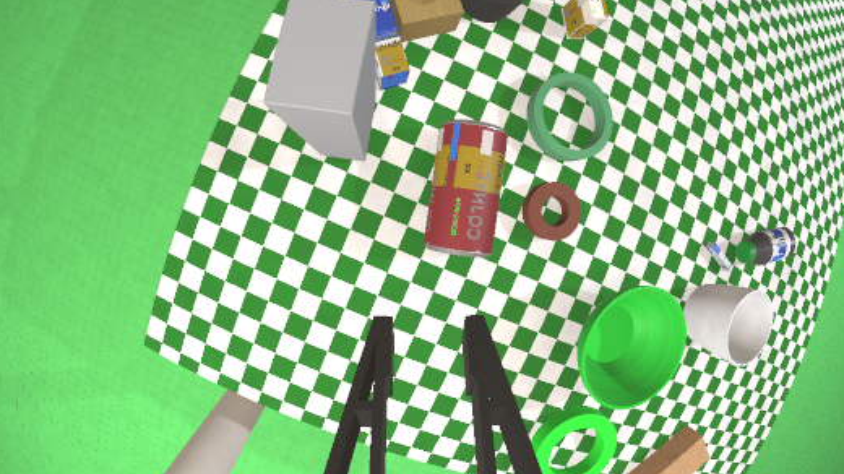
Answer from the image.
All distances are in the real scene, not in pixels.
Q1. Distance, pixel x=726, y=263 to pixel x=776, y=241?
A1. approx. 9.2 centimeters

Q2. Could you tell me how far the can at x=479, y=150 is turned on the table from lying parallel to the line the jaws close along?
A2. approx. 82°

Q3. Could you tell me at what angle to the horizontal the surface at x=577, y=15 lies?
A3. approx. 90°

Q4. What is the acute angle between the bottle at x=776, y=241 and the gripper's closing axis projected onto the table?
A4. approx. 6°

